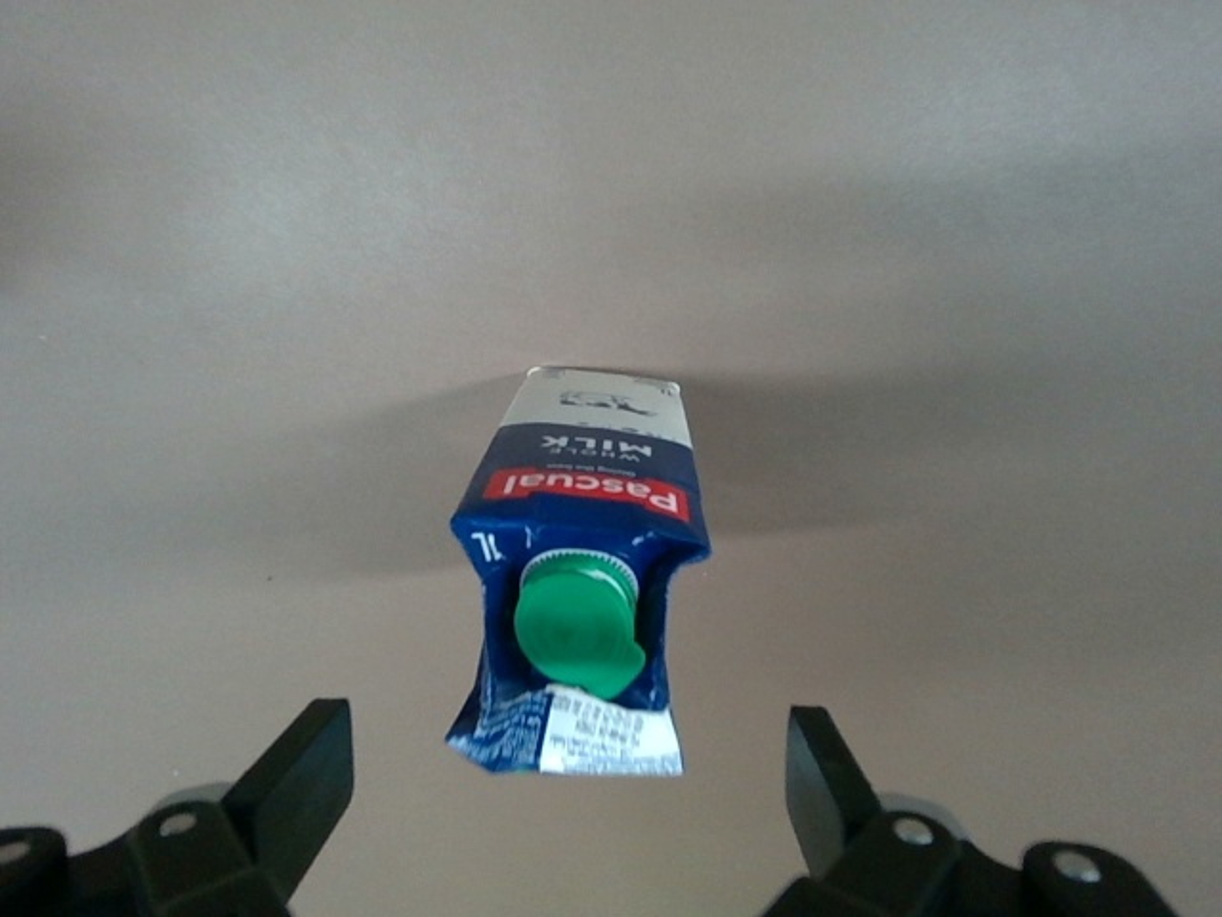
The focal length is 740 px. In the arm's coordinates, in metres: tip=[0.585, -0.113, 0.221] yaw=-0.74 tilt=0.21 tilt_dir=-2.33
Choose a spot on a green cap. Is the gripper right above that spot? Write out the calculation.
Green cap: pixel (573, 619)
Where the gripper would land: (575, 691)
Gap right in the image ≈ 0.000 m
Gap up in the image ≈ 0.019 m
Image right, in the arm's axes = (cos(yaw), sin(yaw)) = (cos(-0.74), sin(-0.74)) = (0.738, -0.674)
Image up, in the arm's axes = (-sin(yaw), cos(yaw)) = (0.674, 0.738)
Move = gap right * image right + gap up * image up = 0.000 * (0.738, -0.674) + 0.019 * (0.674, 0.738) = (0.013, 0.014) m
Target = tip + move = (0.585, -0.113) + (0.013, 0.014) = (0.598, -0.099) m
Distance to move = sqrt(0.013^2 + 0.014^2) = 0.019 m
Lined up (within 0.02 m)? 0.019 < 0.02, so yes
